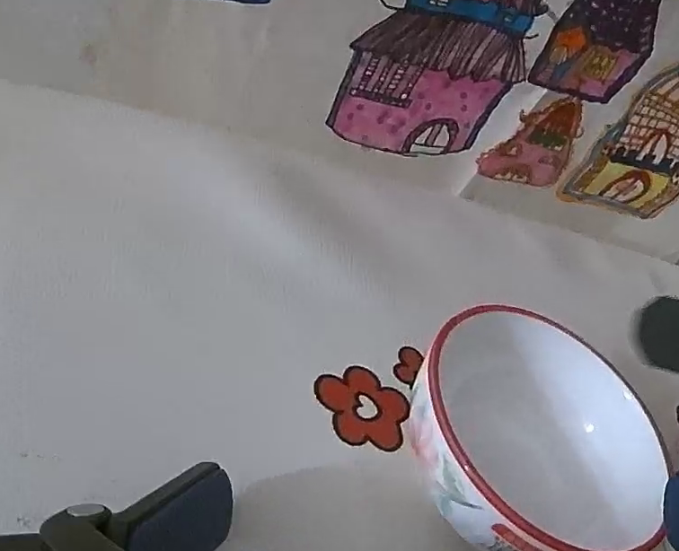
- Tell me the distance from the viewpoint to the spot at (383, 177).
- 31.5 centimeters
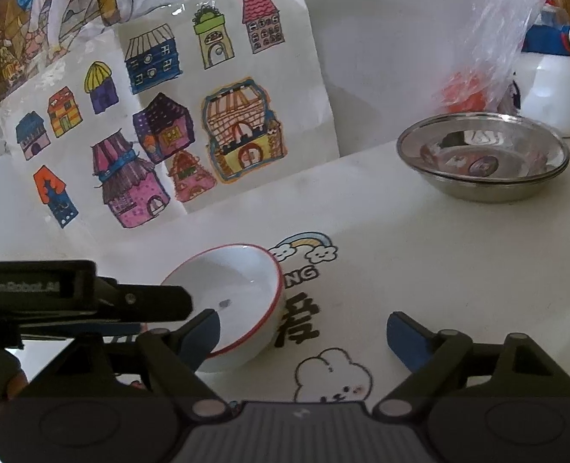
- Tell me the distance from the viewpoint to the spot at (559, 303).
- 13.0 centimeters
